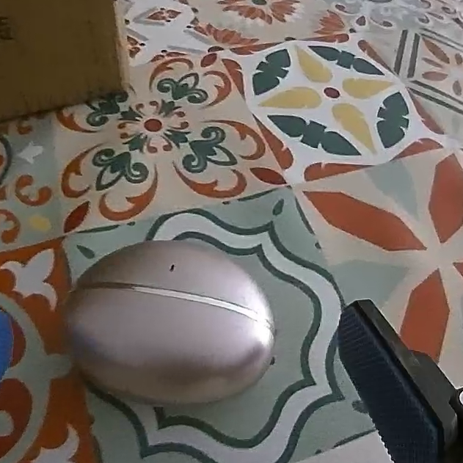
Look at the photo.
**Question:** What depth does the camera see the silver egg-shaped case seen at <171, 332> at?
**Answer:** 11.6 cm

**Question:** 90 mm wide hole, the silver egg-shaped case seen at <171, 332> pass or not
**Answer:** yes

